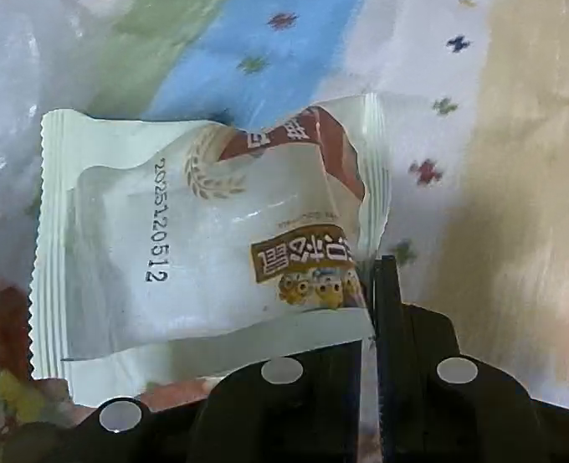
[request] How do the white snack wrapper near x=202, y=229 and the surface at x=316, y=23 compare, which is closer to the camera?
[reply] The white snack wrapper near x=202, y=229.
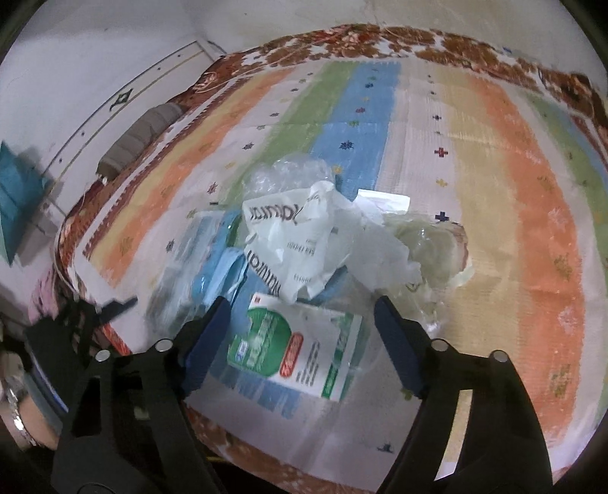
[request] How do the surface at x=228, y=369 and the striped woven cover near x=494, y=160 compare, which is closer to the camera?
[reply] The surface at x=228, y=369.
